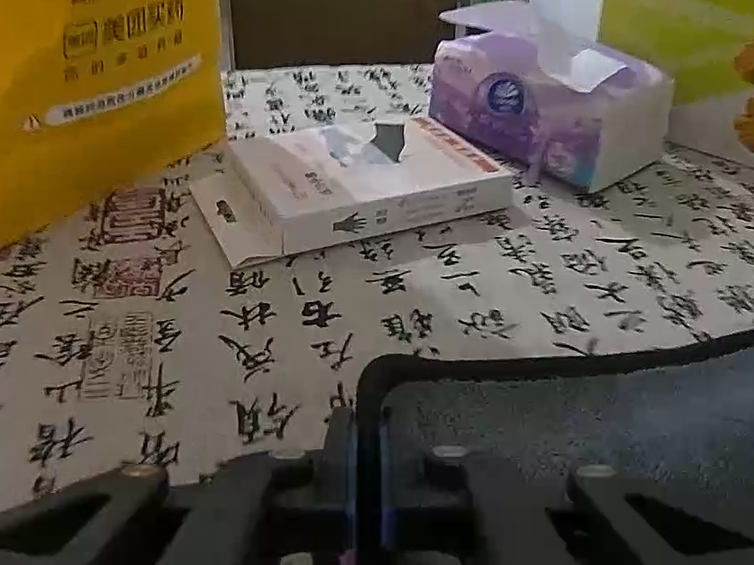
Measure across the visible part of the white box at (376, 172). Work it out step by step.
Actual size ≈ 15.2 cm
Opposite edges: (203, 212), (478, 150)
Apparent size = √((478 - 203)² + (212 - 150)²) = 282 px
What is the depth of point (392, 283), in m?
0.298
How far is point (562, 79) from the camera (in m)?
0.350
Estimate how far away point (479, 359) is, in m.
0.258
